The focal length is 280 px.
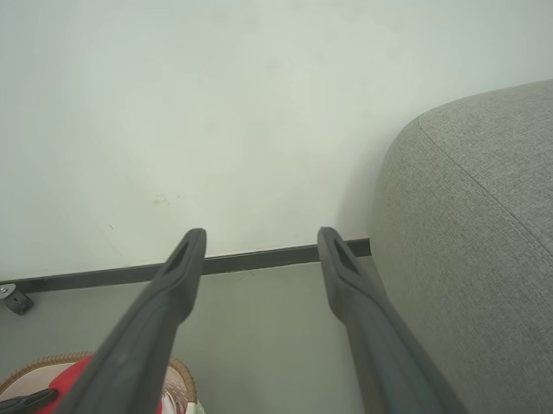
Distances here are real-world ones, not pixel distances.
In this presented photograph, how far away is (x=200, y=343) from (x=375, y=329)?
19.98 inches

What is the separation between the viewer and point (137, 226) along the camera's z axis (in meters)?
0.554

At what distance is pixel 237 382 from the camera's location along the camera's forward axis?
1.414ft

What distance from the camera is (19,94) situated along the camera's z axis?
41.2cm

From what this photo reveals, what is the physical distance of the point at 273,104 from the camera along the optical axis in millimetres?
414

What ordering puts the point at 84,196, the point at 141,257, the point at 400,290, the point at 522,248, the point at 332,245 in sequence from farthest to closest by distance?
the point at 141,257, the point at 84,196, the point at 400,290, the point at 522,248, the point at 332,245

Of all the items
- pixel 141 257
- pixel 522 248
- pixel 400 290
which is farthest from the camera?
pixel 141 257

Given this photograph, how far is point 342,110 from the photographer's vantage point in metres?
0.415

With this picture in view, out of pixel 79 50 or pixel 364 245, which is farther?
pixel 364 245

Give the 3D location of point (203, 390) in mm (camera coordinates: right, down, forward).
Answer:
(-118, 297, 429)

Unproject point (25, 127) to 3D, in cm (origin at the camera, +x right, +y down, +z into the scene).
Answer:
(-40.2, -12.8, 44.2)

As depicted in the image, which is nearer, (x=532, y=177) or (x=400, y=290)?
(x=532, y=177)

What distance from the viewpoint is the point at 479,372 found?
0.183 metres

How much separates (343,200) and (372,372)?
45.9cm

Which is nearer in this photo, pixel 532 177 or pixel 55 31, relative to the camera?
pixel 532 177

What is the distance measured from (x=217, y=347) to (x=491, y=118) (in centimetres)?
50.2

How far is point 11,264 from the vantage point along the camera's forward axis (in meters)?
0.628

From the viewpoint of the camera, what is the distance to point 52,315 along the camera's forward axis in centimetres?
61.0

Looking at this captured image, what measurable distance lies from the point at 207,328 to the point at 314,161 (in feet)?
1.194

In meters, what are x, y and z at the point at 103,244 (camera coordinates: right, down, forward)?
(-0.366, 0.080, 0.585)

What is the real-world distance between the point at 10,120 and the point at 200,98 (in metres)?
0.316

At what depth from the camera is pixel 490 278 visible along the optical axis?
18.3 centimetres

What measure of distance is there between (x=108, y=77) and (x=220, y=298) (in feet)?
1.391
